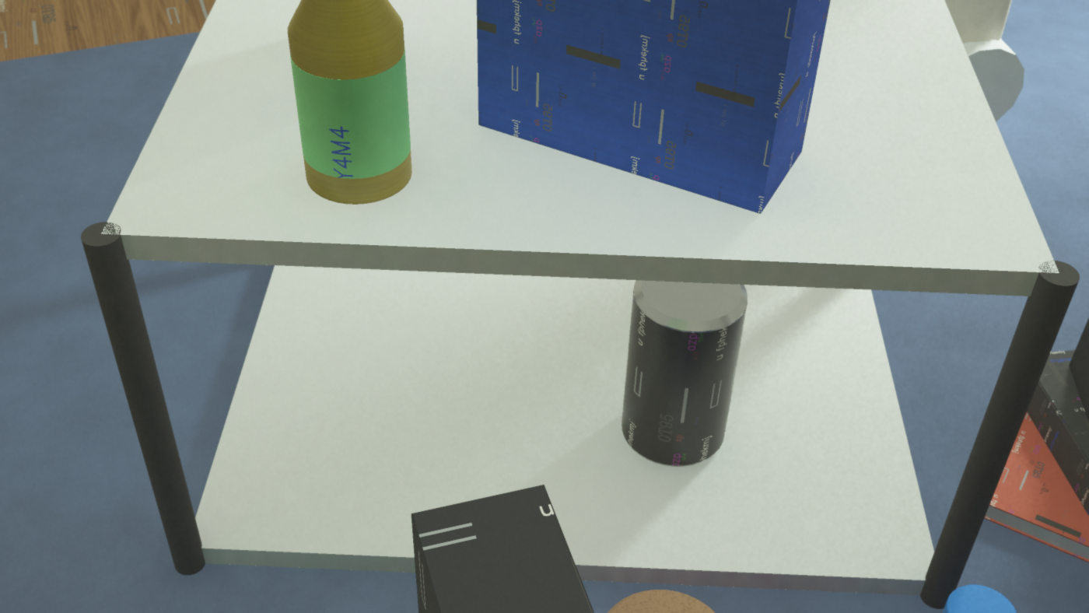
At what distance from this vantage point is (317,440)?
2.594 ft

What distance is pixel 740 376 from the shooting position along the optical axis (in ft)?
2.764

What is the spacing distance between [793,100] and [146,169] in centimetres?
31.3

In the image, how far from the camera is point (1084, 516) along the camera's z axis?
0.759 metres

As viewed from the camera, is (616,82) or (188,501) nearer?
(616,82)

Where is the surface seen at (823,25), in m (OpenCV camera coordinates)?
(0.130, -0.131, 0.582)

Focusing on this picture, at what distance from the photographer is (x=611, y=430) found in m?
0.803

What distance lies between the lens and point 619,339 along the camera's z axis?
0.867 metres

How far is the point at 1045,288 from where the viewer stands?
56.5 cm

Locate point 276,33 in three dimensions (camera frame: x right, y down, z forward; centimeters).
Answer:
(-15.3, -15.6, 71.4)

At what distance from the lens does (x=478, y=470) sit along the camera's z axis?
0.775m

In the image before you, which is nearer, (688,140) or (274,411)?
(688,140)

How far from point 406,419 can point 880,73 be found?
0.360 m

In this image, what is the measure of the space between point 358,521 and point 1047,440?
1.438 feet

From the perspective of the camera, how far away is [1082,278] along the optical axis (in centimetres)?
95.0

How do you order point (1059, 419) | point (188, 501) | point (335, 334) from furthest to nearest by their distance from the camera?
point (335, 334) > point (1059, 419) > point (188, 501)

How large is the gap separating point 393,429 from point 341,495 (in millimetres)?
61
